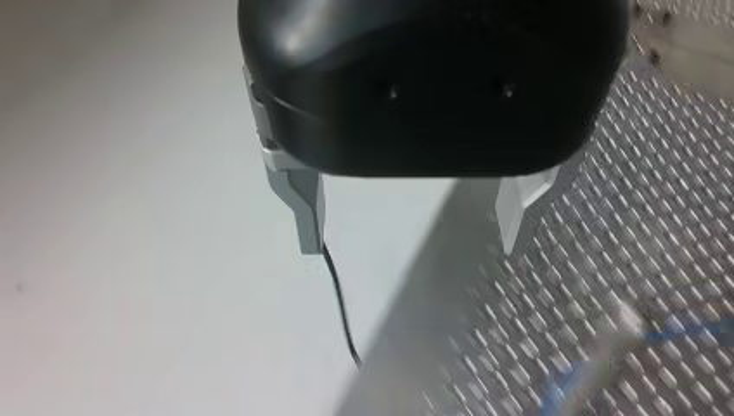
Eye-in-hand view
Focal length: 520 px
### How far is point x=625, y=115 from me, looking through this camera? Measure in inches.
Roughly 18.5 in from the viewpoint.

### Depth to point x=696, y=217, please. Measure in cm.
Roughly 40.3 cm from the viewpoint.

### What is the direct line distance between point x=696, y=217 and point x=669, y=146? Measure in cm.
Estimated: 7.6 cm.

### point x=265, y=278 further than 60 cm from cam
no

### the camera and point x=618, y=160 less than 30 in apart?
yes

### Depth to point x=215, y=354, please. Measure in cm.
About 33.6 cm from the camera.

